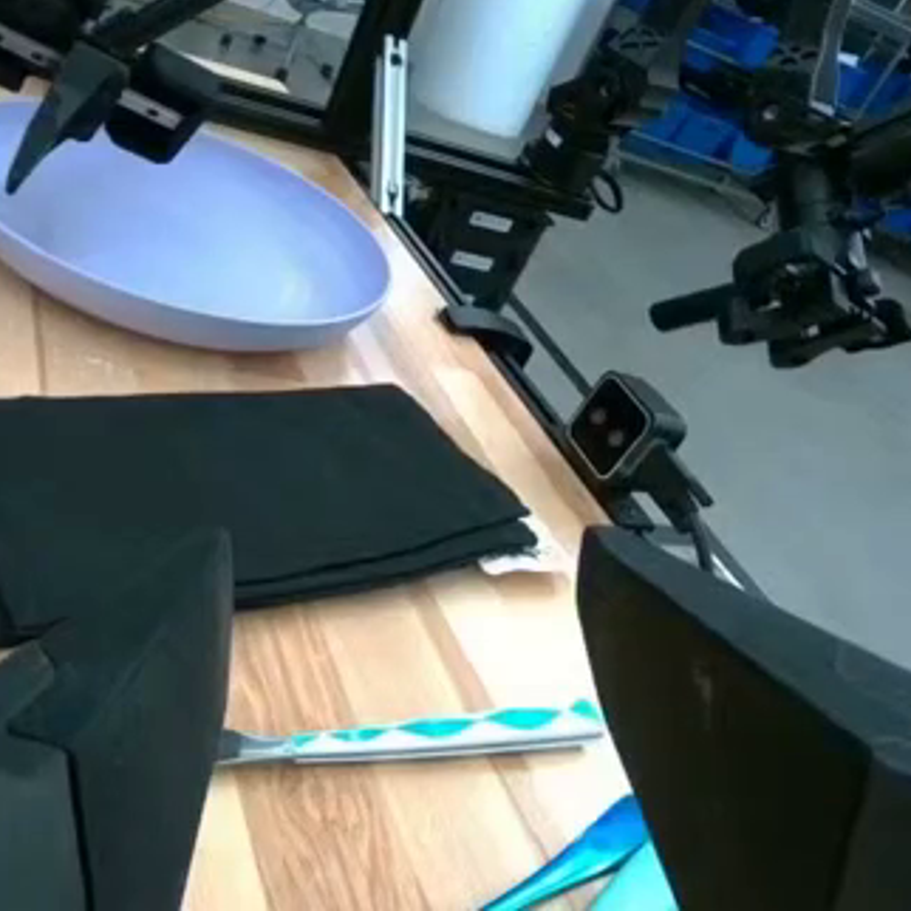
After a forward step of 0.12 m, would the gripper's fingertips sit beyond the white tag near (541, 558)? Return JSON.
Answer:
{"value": false}
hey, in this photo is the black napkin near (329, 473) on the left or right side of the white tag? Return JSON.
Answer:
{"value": "left"}
